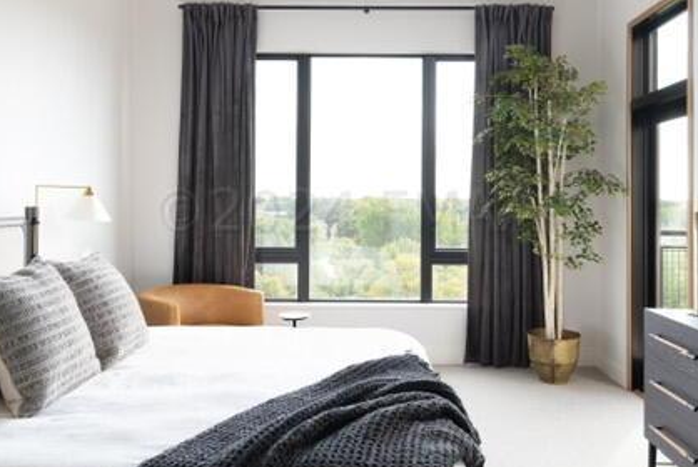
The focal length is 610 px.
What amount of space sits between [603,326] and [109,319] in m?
3.44

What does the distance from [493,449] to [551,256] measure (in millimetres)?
1577

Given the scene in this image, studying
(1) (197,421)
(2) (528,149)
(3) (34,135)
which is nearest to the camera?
(1) (197,421)

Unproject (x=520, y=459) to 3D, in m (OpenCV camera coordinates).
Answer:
(0.82, 1.08, 2.94)

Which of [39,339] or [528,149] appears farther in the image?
[528,149]

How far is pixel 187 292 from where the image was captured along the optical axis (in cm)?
420

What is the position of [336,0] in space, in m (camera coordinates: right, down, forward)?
(-0.09, -1.72, 4.46)

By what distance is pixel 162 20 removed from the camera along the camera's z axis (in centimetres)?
451

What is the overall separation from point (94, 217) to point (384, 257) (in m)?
2.13

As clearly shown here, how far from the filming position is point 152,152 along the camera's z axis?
14.9 feet

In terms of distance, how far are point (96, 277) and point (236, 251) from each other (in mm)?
1982

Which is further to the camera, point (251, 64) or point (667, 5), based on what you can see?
point (251, 64)

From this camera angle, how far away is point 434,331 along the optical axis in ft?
15.0

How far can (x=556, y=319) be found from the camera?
4182mm

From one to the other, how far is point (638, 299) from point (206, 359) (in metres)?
2.86

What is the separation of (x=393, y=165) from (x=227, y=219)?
129 centimetres

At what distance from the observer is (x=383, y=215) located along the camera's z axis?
15.3 feet

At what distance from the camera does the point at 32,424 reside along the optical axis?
5.77 feet

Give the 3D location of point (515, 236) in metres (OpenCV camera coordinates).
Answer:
(1.21, 0.02, 4.41)

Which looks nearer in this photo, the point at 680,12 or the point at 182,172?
the point at 680,12

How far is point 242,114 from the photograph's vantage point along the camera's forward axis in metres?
4.44

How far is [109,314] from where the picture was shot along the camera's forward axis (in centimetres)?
244

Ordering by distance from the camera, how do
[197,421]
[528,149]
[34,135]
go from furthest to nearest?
[528,149]
[34,135]
[197,421]
